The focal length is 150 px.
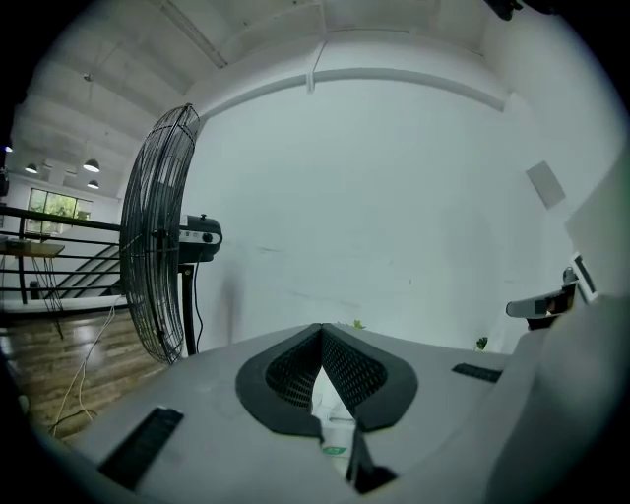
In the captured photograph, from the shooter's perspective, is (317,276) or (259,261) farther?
(259,261)

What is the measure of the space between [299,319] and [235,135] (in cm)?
110.3

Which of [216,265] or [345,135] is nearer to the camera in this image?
[345,135]

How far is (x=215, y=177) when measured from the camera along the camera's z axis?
0.730m

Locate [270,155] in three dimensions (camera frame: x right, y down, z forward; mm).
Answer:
(-229, -472, 630)

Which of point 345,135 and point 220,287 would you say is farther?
point 220,287

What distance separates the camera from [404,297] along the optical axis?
0.447m

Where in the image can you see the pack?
(331, 421)

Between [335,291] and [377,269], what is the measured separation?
16.5 centimetres

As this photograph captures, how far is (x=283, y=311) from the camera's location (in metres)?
0.557

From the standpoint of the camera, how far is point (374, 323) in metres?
0.466

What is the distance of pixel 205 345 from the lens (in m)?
0.679

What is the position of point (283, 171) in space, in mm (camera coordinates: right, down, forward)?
(-152, -355, 602)

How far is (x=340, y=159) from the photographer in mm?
537

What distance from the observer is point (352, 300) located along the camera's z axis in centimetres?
49.3

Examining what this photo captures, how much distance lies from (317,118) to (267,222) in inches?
22.33

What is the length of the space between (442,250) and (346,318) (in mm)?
412

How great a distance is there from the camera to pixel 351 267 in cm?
50.2
